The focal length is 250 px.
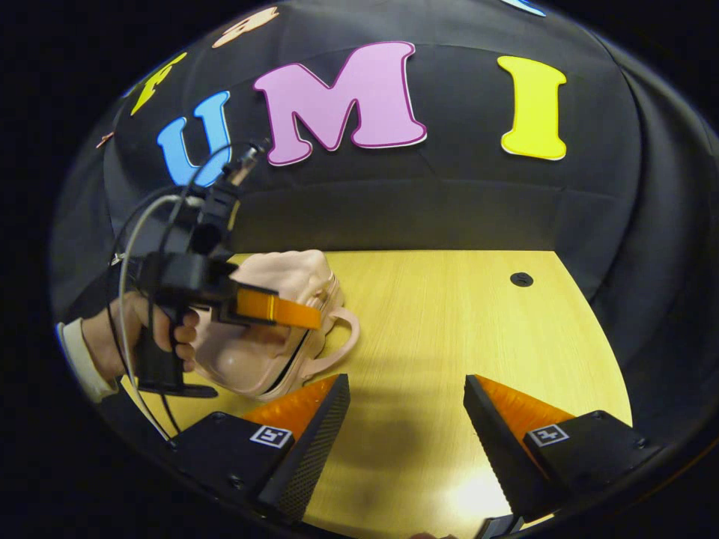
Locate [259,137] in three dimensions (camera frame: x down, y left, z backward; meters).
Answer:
(-0.351, 0.253, -0.458)

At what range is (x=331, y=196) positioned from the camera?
56.0 cm

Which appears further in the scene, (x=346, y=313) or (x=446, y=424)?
(x=346, y=313)

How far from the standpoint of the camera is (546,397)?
0.720ft

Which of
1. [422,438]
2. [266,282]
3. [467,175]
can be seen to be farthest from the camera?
[467,175]

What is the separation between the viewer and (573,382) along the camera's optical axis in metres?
0.22

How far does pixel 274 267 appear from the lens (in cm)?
42.2

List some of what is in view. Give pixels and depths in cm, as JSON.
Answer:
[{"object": "yellow table", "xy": [459, 329], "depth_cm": 39.1}]

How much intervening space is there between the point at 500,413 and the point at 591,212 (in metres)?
0.67

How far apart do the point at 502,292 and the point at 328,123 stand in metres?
0.56

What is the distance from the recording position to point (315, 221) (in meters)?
0.63

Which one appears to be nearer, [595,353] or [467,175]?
[595,353]

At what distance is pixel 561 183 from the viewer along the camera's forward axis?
1.259 feet

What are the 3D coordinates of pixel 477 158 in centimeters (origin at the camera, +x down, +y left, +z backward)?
(-27.3, -23.7, -41.6)

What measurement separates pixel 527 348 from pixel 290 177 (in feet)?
2.10

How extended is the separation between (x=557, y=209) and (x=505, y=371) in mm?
466

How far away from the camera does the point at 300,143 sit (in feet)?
1.51

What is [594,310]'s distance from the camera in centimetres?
50.9
